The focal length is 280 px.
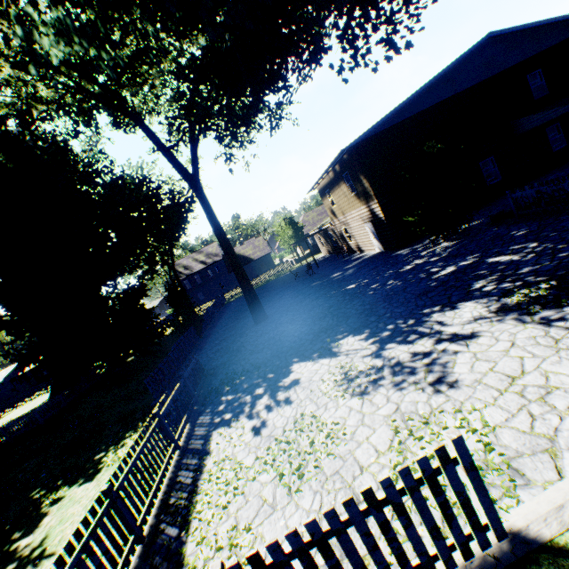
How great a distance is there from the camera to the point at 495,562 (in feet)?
8.71

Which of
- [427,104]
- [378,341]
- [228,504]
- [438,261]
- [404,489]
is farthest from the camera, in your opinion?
[427,104]

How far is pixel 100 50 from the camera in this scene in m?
6.46

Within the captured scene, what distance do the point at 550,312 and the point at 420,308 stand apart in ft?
10.5

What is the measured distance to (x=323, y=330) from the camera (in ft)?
35.9

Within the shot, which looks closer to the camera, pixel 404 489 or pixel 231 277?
pixel 404 489

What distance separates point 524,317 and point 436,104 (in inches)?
669

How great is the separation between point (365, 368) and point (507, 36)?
2338 cm

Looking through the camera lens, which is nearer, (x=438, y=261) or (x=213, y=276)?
(x=438, y=261)

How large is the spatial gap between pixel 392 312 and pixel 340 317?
95.4 inches

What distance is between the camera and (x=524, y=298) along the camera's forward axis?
6512 millimetres

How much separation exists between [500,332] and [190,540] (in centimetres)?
689

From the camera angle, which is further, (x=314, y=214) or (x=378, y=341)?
(x=314, y=214)

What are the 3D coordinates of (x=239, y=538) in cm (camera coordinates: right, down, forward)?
(-67, 381, 427)

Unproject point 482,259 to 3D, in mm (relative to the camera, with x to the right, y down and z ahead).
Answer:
(6926, -887, 9961)

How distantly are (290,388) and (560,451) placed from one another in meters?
5.58

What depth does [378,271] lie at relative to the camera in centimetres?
1534

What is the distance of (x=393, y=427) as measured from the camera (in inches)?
191

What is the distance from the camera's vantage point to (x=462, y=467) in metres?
2.69

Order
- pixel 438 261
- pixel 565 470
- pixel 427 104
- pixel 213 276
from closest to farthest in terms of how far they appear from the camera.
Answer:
pixel 565 470
pixel 438 261
pixel 427 104
pixel 213 276

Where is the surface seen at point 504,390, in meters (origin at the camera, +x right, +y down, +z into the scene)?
(3.46, 1.67, 4.48)

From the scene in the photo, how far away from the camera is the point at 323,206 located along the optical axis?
67562 millimetres

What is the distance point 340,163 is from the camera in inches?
777
